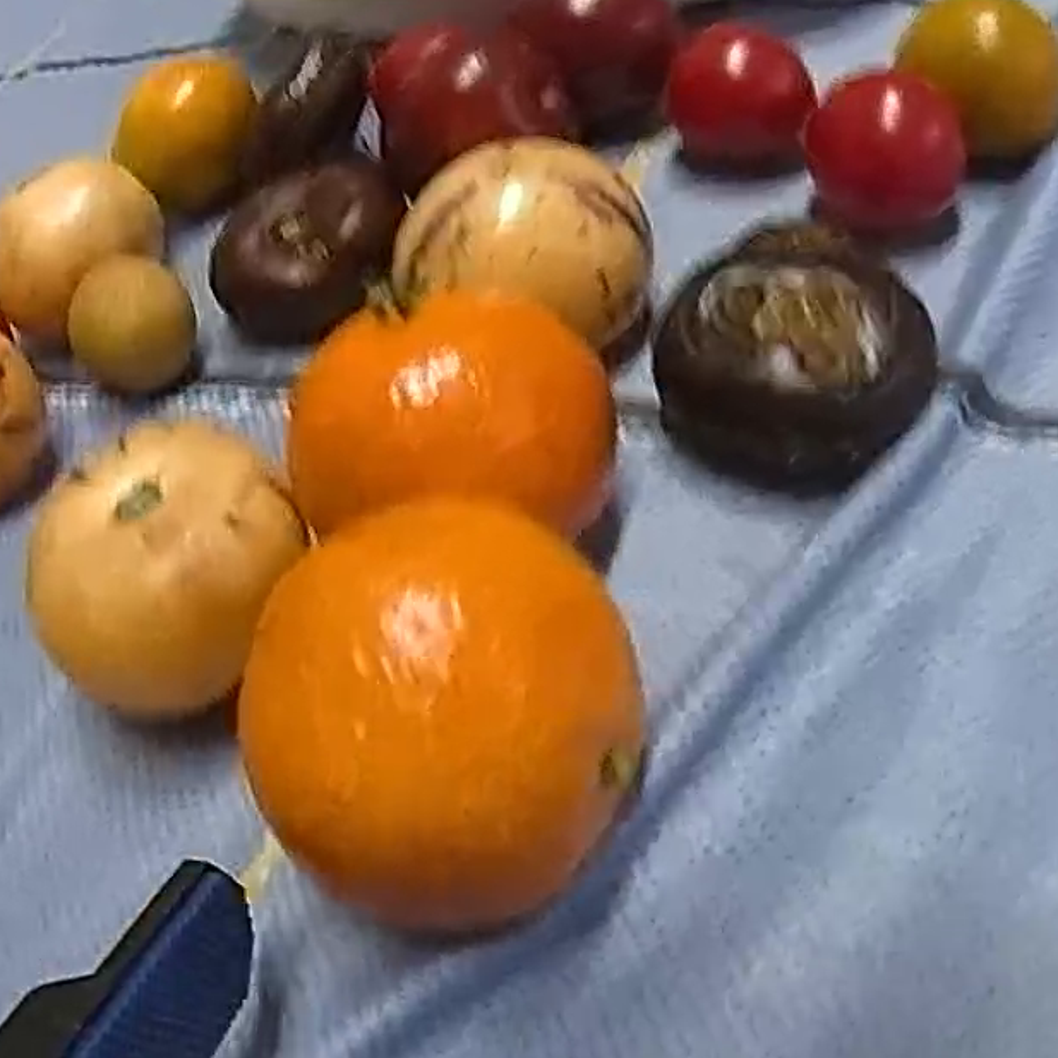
- By the rule that equal-sized things look smaller with distance, which of two equal-sized objects at these positions would seem largest, the mandarin near x=441, y=707 or the dark fruit near x=794, y=350?
- the mandarin
- Wiping the photo from its right edge toward its left edge, which gets reached sooner, the dark fruit near x=794, y=350 or the mandarin near x=441, y=707?
- the dark fruit
- Is it accurate to tell a viewer of this photo that the mandarin near x=441, y=707 sits on the right side of the dark fruit near x=794, y=350?
- no
